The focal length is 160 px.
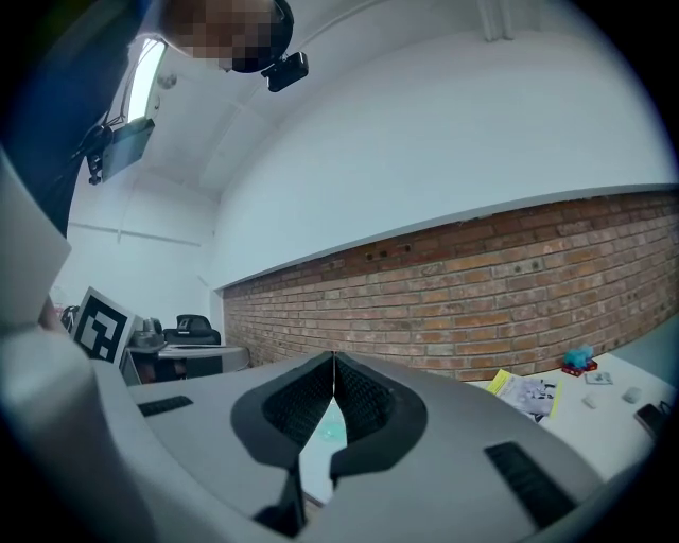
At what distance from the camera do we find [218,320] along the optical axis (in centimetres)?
203.7

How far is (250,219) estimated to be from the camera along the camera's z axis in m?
1.386

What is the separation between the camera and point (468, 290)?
530 millimetres

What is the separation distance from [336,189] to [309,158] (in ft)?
1.423

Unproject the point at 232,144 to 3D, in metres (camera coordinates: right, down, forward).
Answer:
(-1.305, -1.677, 1.506)

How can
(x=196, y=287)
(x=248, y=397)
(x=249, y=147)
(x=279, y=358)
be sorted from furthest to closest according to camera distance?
(x=196, y=287) → (x=249, y=147) → (x=279, y=358) → (x=248, y=397)

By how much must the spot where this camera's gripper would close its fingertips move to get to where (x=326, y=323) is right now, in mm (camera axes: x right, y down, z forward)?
(-44, 238, 828)

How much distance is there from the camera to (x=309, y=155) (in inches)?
37.75

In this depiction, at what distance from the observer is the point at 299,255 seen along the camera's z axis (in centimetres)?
91.2

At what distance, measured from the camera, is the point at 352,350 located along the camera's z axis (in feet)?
2.669

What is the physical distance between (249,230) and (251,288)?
58.8 cm

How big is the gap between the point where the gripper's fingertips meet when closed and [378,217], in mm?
639

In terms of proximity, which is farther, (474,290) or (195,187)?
(195,187)

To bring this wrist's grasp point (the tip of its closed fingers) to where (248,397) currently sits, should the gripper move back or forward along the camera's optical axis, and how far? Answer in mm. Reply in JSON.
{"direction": "back", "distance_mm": 57}

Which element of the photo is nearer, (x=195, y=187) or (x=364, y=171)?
(x=364, y=171)

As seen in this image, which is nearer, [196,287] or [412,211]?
[412,211]

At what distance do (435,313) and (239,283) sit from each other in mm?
1964

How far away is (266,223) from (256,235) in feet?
0.601

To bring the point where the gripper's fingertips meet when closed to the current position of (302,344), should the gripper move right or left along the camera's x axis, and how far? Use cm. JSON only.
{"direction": "left", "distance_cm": 21.2}

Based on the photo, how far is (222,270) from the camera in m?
1.783

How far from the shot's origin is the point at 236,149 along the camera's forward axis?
62.16 inches

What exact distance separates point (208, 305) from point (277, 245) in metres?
1.913

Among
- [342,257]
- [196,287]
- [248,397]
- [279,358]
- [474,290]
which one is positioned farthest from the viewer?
[196,287]

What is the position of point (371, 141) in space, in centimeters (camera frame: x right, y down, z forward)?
(19.1, -69.2, 67.6)

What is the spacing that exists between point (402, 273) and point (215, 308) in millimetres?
2541

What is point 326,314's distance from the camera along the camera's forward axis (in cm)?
94.2

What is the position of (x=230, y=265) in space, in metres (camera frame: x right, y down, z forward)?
(-1.156, -0.109, 1.602)
